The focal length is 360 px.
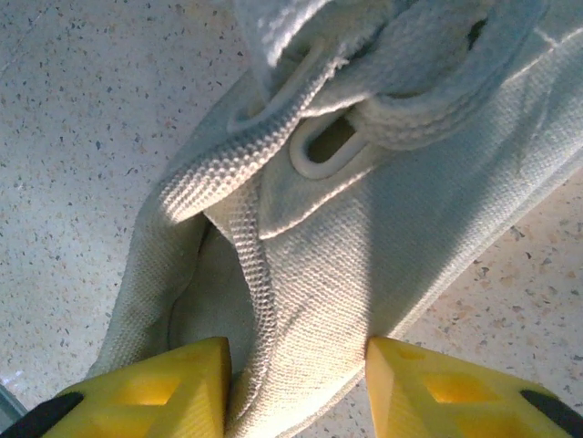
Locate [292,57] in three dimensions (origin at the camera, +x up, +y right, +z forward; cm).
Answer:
(3.6, 0.0, 7.6)

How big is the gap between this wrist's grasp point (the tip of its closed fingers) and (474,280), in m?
0.07

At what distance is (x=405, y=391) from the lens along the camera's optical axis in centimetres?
6.4

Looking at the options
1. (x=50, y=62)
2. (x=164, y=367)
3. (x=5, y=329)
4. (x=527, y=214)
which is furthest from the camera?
(x=5, y=329)

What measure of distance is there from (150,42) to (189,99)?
0.115 feet

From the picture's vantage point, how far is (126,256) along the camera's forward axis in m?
0.19

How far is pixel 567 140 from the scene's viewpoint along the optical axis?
91 millimetres

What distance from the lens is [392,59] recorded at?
0.248 ft

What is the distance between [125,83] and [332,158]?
14.3 cm

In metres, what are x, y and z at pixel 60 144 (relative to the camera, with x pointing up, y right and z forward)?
(0.043, -0.129, 0.196)

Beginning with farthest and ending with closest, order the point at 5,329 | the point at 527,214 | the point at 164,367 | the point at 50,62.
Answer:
the point at 5,329 → the point at 50,62 → the point at 527,214 → the point at 164,367

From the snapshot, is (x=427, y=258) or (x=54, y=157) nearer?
(x=427, y=258)

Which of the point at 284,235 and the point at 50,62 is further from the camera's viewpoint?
the point at 50,62

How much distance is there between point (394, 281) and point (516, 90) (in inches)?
2.12

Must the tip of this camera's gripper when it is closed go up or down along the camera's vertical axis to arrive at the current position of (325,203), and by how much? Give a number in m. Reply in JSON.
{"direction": "up", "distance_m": 0.039}

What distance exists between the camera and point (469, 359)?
13.0cm

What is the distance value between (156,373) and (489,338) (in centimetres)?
11.3

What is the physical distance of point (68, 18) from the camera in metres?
0.18

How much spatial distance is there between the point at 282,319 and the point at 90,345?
18.0cm

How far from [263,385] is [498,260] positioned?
0.09 metres

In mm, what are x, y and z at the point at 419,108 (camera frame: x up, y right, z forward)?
(25, 27, 76)

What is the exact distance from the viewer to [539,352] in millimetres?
121

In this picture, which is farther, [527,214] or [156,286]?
[527,214]

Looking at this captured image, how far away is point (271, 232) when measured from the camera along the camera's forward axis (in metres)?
0.08

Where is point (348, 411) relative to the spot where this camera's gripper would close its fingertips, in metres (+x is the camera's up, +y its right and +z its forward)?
(-0.046, 0.022, 0.058)

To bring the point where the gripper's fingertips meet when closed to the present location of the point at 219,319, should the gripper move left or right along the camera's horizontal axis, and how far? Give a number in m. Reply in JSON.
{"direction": "left", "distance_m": 0.021}

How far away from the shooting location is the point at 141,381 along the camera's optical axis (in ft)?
0.23
